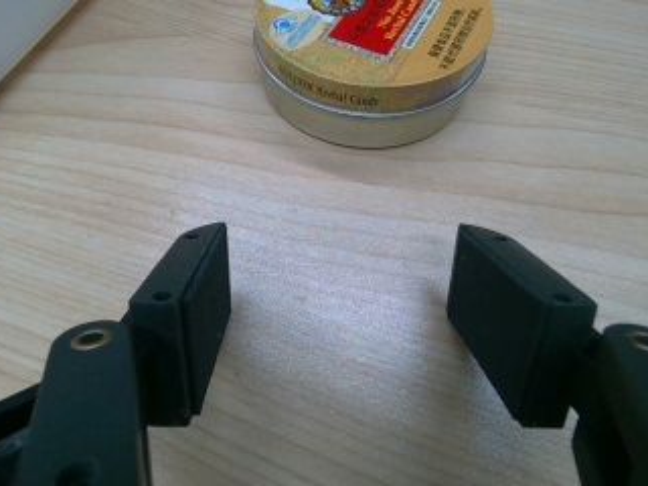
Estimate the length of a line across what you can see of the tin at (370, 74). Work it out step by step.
Actual span ≈ 6.1 cm
Edges: (264, 74), (478, 74)
Apparent span = 478 - 264 = 214 px
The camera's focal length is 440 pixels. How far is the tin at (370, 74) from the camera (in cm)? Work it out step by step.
Distance = focal length * actual span / apparent span = 440 * 6.1 / 214 = 12.5 cm
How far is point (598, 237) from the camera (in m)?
0.118
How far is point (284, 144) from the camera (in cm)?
13.4
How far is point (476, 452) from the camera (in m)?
0.092
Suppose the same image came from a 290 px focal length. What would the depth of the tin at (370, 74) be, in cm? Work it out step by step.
Distance = focal length * actual span / apparent span = 290 * 6.1 / 214 = 8.3 cm
